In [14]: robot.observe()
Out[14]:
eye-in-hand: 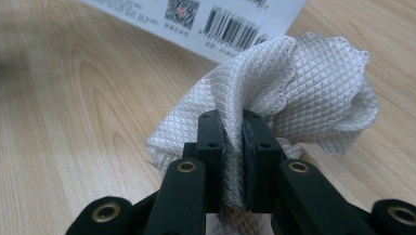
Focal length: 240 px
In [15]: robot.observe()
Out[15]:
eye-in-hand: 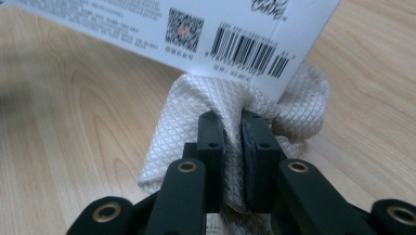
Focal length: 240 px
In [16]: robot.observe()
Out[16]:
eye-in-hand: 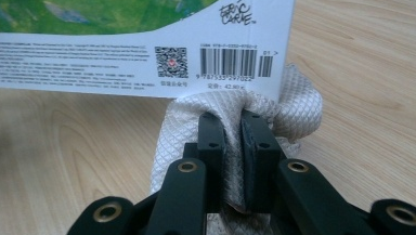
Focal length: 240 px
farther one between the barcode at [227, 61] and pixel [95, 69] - Pixel [95, 69].
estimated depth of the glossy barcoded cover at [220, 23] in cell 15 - 118 millimeters.
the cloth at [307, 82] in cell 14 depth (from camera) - 100 millimeters.
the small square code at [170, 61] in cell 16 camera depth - 107 millimeters.
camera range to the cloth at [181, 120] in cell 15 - 110 millimeters.
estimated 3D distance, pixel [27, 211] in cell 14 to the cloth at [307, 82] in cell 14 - 186 millimeters.
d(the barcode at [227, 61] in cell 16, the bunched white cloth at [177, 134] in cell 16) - 39 millimeters.
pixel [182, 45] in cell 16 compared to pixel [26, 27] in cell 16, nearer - Pixel [182, 45] in cell 16.
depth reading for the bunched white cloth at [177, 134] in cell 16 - 105 millimeters.
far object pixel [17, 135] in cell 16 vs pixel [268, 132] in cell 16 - Pixel [17, 135] in cell 16.
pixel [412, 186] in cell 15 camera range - 138 millimeters.
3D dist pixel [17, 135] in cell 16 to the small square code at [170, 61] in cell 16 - 216 millimeters.
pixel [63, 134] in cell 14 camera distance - 180 millimeters.
